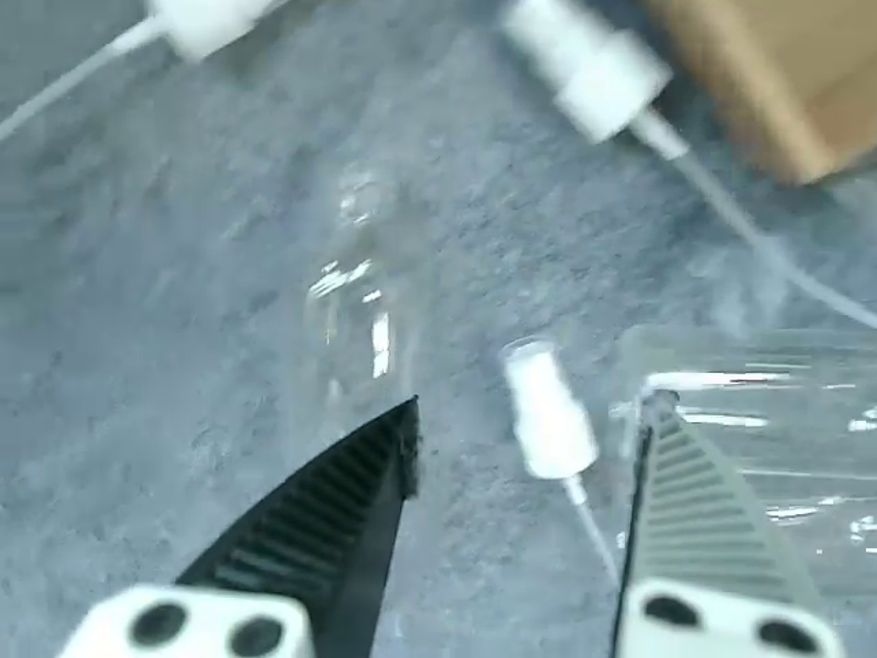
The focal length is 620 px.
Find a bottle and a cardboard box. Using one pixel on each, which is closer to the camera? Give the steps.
Bottle: pixel (363, 314), depth ≈ 19.4 cm
Cardboard box: pixel (787, 67), depth ≈ 16.2 cm
Comparison: 16.2 < 19.4
Closer: cardboard box
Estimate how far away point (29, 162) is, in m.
0.179
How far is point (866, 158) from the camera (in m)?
0.174
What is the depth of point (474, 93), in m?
0.169
